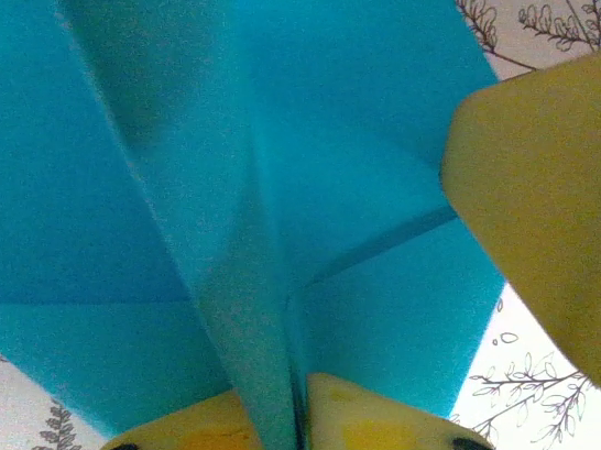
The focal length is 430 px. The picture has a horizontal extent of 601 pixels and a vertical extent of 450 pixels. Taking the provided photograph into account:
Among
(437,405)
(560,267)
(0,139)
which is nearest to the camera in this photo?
(560,267)

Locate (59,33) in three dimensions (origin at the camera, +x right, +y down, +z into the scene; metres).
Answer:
(-0.043, -0.034, 0.076)

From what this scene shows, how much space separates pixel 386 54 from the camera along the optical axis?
89 mm

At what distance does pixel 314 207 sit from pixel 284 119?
0.02 meters

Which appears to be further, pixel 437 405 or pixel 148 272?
pixel 437 405

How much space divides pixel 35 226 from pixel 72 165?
13 mm

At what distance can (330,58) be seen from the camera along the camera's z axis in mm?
86

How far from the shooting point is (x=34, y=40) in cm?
7.5

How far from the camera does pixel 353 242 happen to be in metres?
0.09

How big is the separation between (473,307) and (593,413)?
5.9 centimetres

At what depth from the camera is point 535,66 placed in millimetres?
99

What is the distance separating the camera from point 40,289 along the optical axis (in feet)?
0.26

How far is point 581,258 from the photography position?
0.04 metres

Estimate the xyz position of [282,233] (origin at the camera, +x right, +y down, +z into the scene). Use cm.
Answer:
(-0.4, 0.2, 8.9)

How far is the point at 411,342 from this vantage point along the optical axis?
3.85 inches

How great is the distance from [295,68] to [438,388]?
0.262 ft

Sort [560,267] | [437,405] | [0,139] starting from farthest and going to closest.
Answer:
1. [437,405]
2. [0,139]
3. [560,267]

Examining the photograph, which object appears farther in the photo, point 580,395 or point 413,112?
point 580,395

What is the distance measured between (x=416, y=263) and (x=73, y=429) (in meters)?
0.08

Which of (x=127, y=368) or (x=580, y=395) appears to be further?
(x=580, y=395)

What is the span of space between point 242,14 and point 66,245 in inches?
2.18

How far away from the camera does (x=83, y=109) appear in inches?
3.07

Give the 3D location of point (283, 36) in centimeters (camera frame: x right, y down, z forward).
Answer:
(-0.3, -3.7, 8.4)
